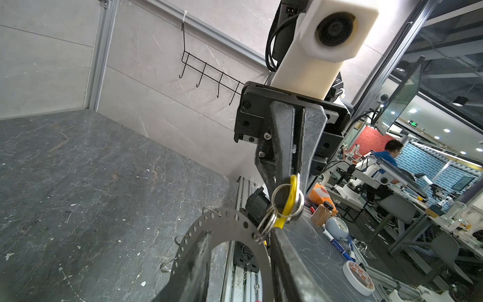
You're looking through the wrist camera. How would you move to aim straight at the yellow-headed key @ x=289, y=201? (in centimeters)
2.9 cm to the right / 1.6 cm up
How far in the gripper's pointing direction does the yellow-headed key @ x=289, y=201 lie beyond the fingertips? (in centimeters)
about 1.1 cm
